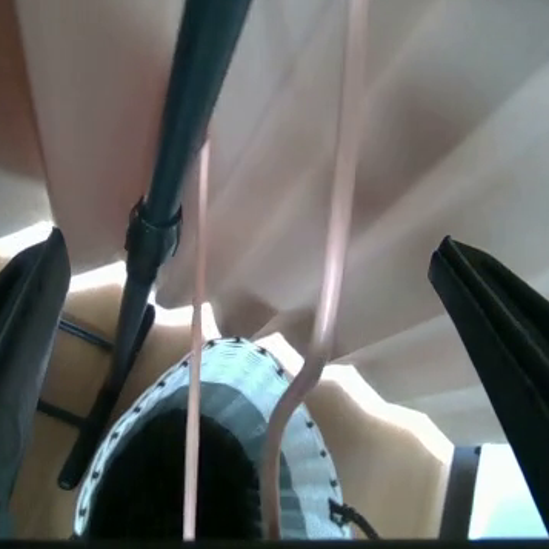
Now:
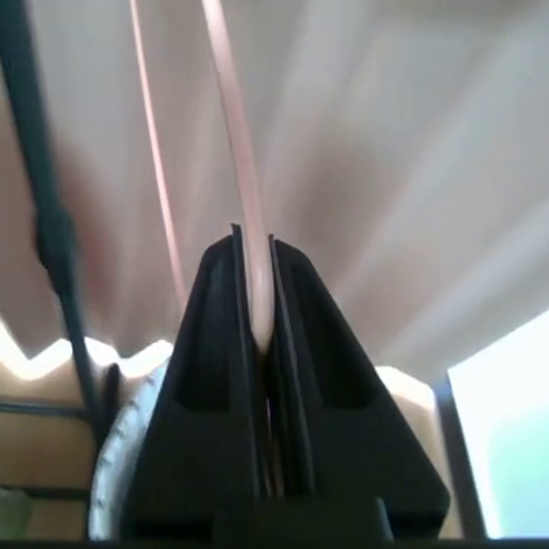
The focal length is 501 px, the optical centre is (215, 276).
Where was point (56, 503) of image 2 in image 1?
[50, 419]
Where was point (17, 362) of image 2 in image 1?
hidden
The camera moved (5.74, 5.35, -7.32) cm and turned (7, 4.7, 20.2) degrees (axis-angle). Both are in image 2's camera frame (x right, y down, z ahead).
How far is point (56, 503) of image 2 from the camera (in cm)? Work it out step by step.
Same point in image 1: (50, 419)
Lens distortion: small
Without the rotation = (50, 419) rotated by (-7, -4.7, -20.2) degrees = (70, 552)
Shift in y = 552 - 503 = 49 px
Pixels from centre = 552 - 276 = 276 px
Depth = (focal length * move down - pixels from centre * move ahead) / shift = (501 * 5.35 - 276 * (-7.32)) / 49 = (2680.35 - (-2020.32)) / 49 = 4700.67 / 49 = 95.9 cm
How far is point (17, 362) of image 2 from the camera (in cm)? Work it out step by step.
Same point in image 1: hidden, so can't triangulate
Estimated depth ≈ 106.6 cm
